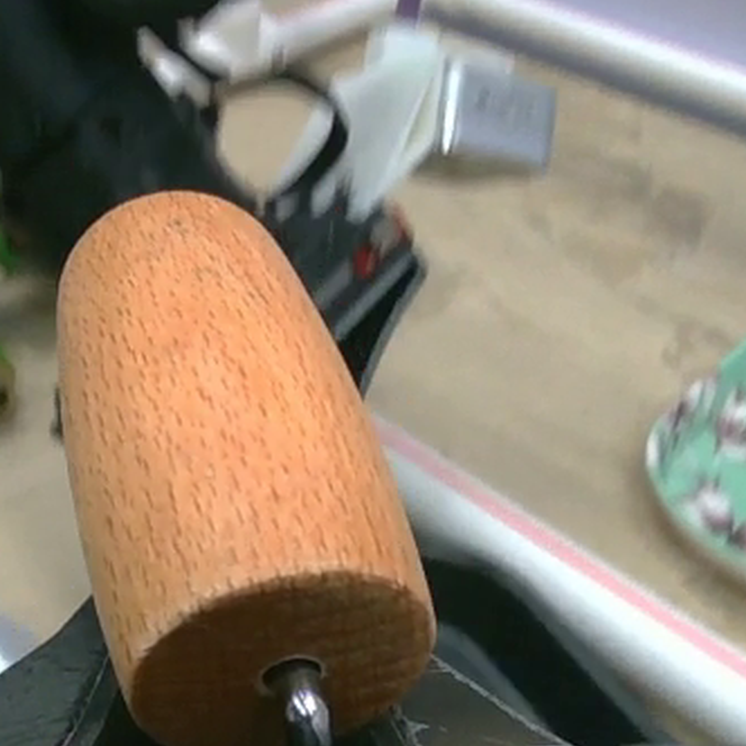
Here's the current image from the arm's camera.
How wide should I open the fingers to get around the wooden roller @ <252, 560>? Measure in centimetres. 2.9 centimetres.
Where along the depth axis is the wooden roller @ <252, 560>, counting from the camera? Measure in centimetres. 7.8 centimetres.
